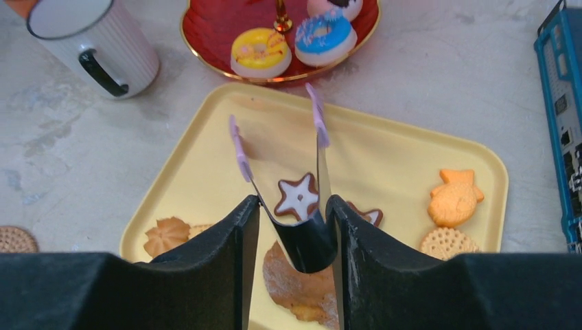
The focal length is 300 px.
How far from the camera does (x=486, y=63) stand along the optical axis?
32.6 centimetres

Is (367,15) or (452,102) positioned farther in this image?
(367,15)

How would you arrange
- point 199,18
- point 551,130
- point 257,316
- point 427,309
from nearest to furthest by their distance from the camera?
point 427,309, point 257,316, point 551,130, point 199,18

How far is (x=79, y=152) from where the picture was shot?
13.16 inches

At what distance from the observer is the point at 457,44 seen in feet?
1.122

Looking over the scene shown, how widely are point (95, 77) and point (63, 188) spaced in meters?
0.128

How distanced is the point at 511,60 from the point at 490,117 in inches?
3.30

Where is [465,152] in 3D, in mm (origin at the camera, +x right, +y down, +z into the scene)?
(159, -16, 279)

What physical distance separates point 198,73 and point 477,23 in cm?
34.2

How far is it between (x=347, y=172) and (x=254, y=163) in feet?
0.304

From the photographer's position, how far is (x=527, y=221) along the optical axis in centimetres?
25.1

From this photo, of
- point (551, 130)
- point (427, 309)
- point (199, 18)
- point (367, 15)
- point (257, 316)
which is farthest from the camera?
point (199, 18)

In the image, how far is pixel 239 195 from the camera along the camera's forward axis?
0.287 meters

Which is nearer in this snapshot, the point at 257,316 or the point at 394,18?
the point at 257,316

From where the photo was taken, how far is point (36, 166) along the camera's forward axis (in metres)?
0.332

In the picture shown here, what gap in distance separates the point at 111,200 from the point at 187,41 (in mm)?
191

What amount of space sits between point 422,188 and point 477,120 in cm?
9.8

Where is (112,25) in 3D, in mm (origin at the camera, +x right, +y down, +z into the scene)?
(-181, -141, 289)

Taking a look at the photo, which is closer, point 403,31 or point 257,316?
point 257,316

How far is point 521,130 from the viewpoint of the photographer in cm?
28.7

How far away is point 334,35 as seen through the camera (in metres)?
0.313

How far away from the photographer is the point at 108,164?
0.323 meters

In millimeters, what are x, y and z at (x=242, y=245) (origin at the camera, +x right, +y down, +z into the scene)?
(-19, 27, 106)
